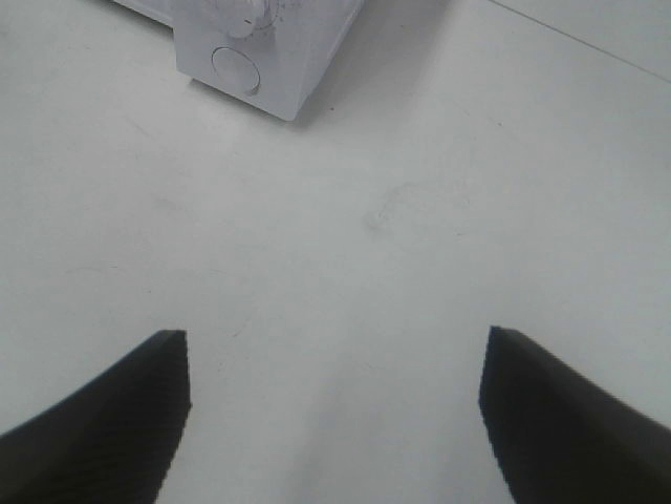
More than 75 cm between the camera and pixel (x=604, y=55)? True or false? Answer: false
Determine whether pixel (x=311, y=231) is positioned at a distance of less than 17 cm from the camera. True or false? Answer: false
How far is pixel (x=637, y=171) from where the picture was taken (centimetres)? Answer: The camera is 46.6 cm from pixel (x=637, y=171).
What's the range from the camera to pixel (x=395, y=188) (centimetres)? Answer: It's about 40.2 cm away.
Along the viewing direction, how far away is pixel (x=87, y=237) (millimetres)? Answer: Somewhere near 333 mm.
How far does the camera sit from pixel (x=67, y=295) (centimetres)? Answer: Somewhere near 31.4 cm.
